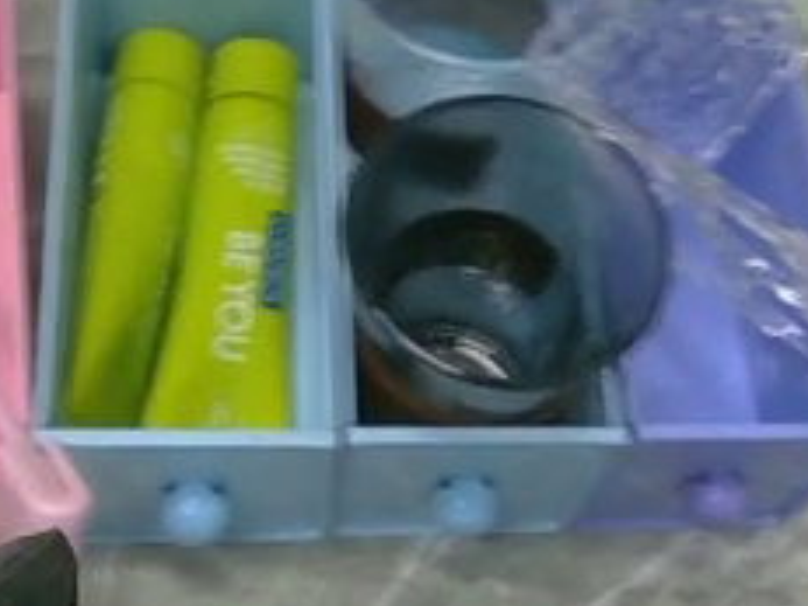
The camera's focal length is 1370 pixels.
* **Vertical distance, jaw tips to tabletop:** 255 millimetres
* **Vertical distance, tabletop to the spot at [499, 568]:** 0 millimetres
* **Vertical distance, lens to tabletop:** 397 millimetres
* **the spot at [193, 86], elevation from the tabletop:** 30 millimetres
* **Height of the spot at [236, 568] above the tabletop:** 0 millimetres
